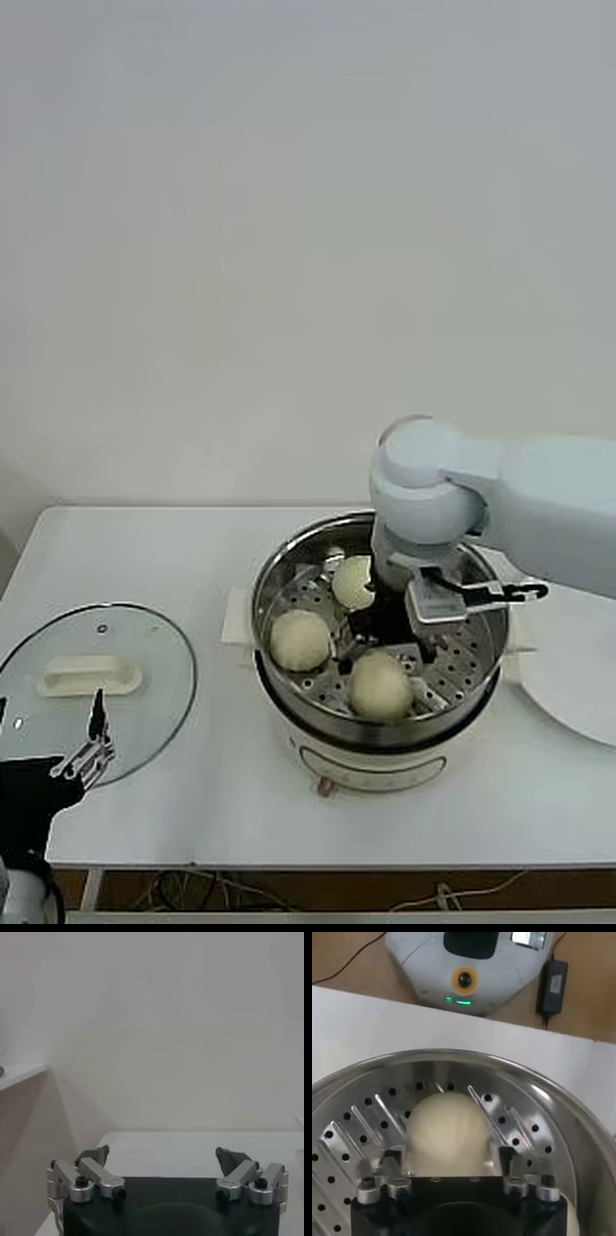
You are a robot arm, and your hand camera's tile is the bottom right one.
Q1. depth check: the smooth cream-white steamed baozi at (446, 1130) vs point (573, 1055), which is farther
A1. Point (573, 1055).

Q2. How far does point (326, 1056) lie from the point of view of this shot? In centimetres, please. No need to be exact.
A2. ~36 cm.

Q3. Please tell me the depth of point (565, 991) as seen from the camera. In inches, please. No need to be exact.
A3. ~48 in.

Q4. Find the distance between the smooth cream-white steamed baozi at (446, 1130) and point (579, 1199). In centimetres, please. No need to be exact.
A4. ~14 cm.

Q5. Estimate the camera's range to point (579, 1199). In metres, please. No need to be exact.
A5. ~0.26 m.

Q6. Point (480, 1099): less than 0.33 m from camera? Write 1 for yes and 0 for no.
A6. 1

